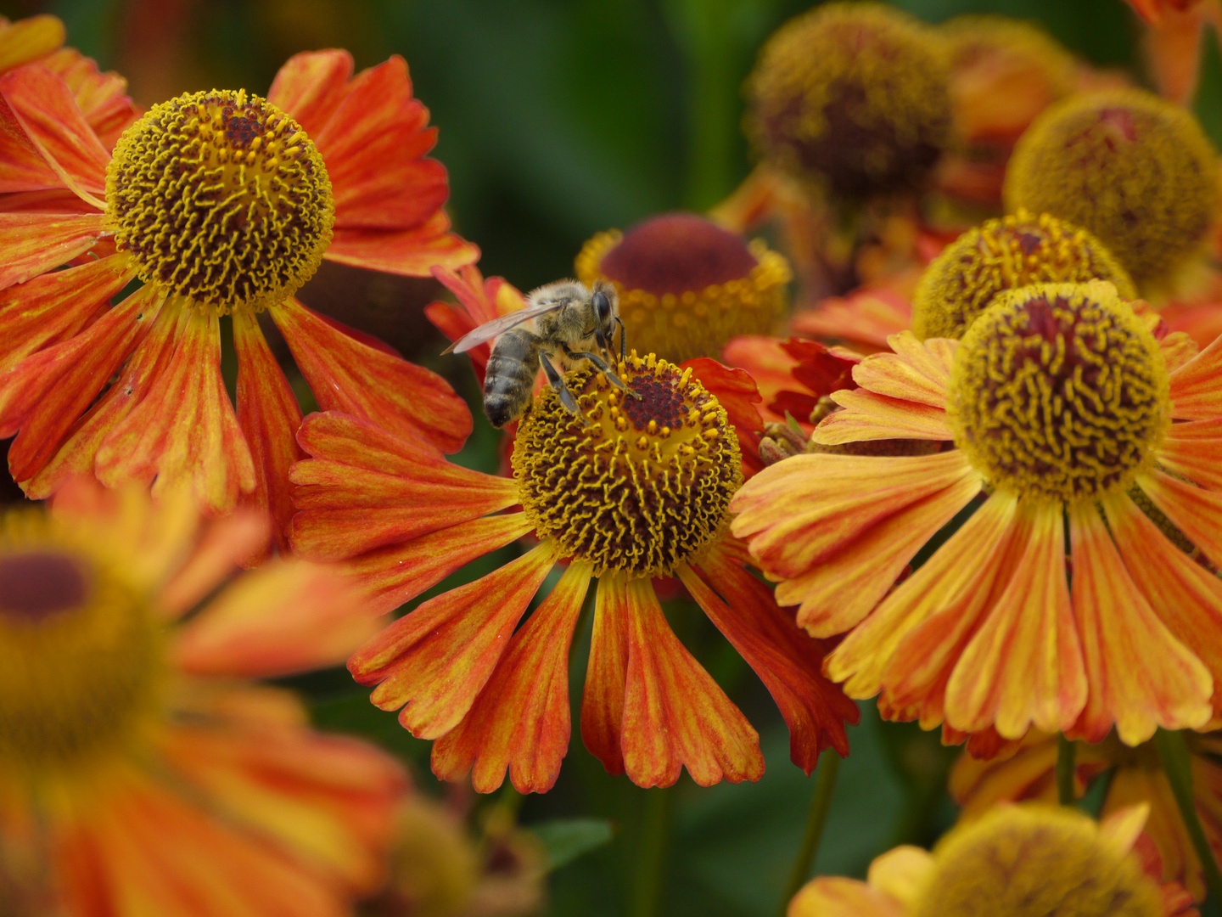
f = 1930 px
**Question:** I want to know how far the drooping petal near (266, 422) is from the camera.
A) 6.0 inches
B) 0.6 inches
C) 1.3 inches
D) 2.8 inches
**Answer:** A

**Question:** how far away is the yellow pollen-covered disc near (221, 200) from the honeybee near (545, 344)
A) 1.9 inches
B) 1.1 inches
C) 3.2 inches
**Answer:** B

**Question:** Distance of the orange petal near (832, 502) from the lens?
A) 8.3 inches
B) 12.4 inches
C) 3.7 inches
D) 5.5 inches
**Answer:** D

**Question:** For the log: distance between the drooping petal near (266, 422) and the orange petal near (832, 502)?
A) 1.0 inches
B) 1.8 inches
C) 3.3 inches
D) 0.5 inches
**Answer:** B

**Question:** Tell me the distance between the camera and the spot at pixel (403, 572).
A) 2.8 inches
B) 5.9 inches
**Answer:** B

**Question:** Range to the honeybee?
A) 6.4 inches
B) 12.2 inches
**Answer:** A

